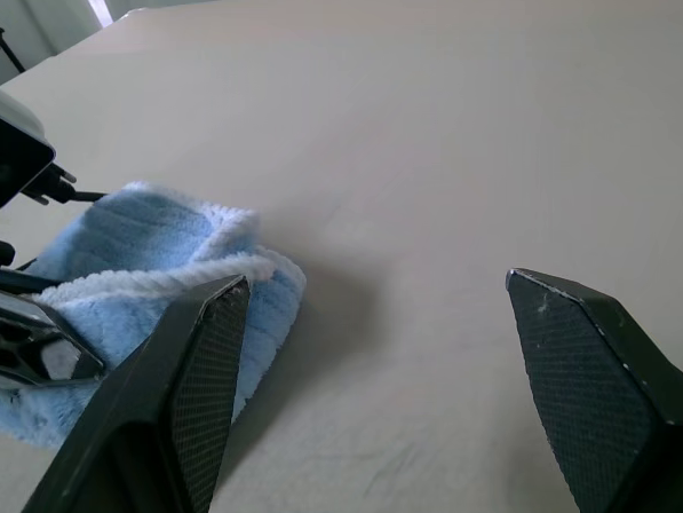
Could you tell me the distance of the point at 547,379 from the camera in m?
0.085

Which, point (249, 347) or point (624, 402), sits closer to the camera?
point (624, 402)

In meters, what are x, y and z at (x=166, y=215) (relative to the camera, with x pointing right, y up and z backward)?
(-0.084, 0.020, -0.215)

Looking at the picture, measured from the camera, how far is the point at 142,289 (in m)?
0.142

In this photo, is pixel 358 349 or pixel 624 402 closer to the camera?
pixel 624 402

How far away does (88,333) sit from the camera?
148mm

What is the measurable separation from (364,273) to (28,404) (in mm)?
146

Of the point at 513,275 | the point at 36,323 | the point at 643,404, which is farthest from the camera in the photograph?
the point at 36,323

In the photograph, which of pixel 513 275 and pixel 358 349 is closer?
pixel 513 275

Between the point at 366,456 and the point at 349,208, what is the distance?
141 mm

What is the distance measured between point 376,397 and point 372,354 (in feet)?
0.064

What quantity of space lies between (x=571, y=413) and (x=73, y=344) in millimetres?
147

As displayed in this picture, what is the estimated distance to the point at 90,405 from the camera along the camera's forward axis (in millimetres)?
59

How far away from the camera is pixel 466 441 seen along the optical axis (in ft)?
0.491

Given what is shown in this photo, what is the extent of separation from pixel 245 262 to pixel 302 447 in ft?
0.234

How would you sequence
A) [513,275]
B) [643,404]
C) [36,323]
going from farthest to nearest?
[36,323], [513,275], [643,404]

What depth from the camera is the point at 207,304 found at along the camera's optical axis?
7.7 cm

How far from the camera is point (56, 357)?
5.84 inches

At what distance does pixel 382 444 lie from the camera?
157mm

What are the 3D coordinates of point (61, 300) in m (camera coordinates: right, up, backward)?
(-0.094, -0.015, -0.149)

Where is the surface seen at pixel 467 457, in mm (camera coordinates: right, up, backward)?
(41, -66, -146)

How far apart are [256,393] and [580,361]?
0.139 m

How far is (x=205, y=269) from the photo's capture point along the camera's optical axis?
0.144 meters
